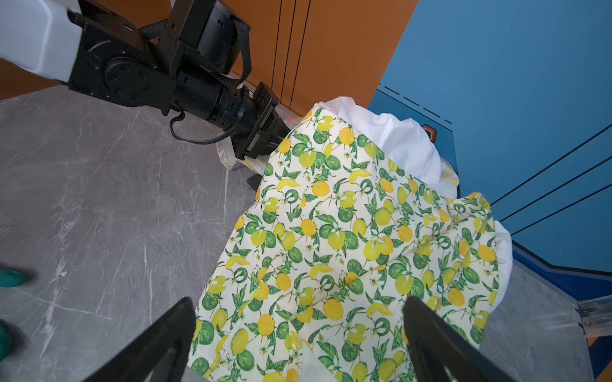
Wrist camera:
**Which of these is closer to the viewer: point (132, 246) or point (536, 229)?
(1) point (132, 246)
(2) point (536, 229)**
(1)

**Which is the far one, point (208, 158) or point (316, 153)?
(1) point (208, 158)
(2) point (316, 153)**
(1)

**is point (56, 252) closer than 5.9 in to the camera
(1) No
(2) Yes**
(1)

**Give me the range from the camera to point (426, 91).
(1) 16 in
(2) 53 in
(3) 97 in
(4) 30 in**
(1)

